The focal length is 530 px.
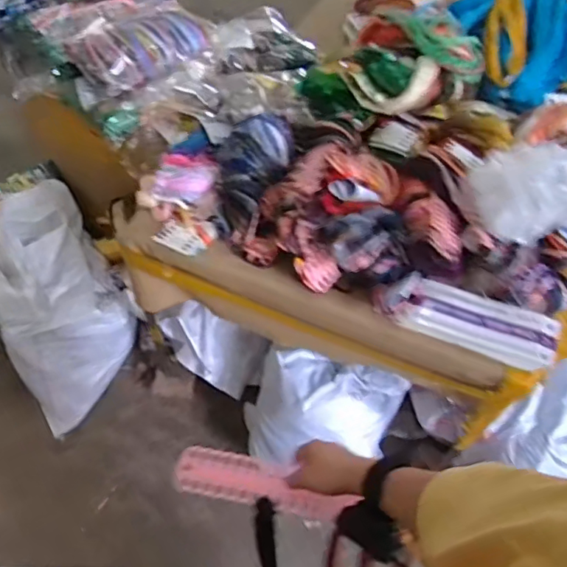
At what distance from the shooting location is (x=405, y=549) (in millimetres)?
518

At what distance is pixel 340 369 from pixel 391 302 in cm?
41.0

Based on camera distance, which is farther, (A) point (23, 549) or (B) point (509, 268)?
(A) point (23, 549)

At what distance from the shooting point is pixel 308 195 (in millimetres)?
972

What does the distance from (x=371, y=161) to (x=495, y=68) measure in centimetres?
46.4

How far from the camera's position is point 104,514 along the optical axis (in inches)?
52.77

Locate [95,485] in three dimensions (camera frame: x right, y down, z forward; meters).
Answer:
(-0.503, 0.541, 1.389)

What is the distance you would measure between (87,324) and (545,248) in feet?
3.53

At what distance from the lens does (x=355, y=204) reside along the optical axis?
966 millimetres

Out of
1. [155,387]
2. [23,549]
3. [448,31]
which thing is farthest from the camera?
[155,387]

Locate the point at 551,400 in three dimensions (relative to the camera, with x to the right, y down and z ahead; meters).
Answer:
(0.590, 0.259, 1.159)

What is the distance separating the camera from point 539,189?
75.8 cm

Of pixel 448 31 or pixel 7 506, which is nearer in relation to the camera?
pixel 448 31

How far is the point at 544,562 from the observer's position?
26.9 cm

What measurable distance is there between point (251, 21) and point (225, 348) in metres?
0.89

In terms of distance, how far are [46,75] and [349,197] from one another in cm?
87.1

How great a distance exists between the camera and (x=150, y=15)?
4.166 ft

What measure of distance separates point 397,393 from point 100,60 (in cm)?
105.0

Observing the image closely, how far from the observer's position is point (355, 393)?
1.28 metres

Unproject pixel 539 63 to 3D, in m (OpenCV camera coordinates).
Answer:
(0.608, -0.521, 1.286)

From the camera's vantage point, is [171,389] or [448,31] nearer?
[448,31]

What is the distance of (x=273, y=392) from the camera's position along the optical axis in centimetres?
131.2

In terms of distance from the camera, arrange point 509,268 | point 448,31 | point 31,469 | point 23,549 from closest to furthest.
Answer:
point 509,268
point 448,31
point 23,549
point 31,469
